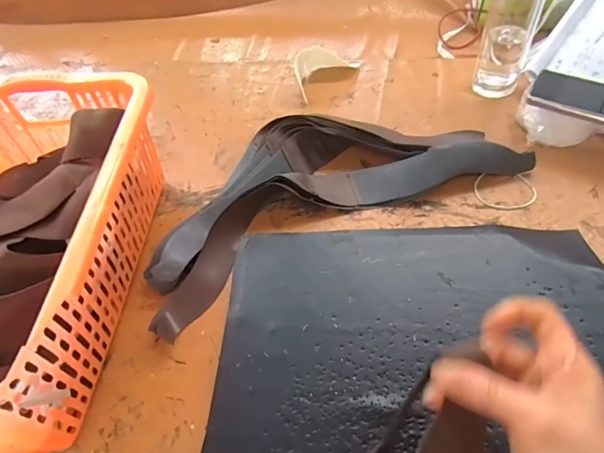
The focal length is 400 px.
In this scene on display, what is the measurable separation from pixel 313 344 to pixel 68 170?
0.337 m

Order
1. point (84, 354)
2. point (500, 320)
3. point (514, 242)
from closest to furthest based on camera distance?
point (500, 320) < point (84, 354) < point (514, 242)

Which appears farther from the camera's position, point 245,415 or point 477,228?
point 477,228

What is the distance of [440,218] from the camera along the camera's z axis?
0.508 meters

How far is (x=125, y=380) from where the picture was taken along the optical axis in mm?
439

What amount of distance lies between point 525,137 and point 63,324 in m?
0.607

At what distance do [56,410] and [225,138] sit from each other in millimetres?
444

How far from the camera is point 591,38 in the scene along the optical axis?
57.4 centimetres

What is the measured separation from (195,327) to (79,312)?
4.80 inches

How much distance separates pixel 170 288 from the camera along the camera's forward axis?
18.71 inches

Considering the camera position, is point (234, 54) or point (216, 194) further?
point (234, 54)

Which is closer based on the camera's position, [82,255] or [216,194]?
[82,255]

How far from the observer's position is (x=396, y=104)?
0.657 m

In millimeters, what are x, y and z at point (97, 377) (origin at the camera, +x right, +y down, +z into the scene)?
(-221, 164, 432)

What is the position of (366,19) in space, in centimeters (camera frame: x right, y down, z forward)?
(13.6, -42.8, 85.9)

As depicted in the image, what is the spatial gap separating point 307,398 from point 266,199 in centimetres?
27.8

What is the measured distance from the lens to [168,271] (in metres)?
0.479

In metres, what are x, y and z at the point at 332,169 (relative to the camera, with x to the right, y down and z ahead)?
(0.046, -0.082, 0.594)

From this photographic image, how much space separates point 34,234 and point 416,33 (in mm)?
761

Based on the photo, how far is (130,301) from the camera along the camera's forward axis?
0.487m

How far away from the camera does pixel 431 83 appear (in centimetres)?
68.2

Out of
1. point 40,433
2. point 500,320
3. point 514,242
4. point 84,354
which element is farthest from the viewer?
point 514,242

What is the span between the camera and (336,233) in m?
0.493
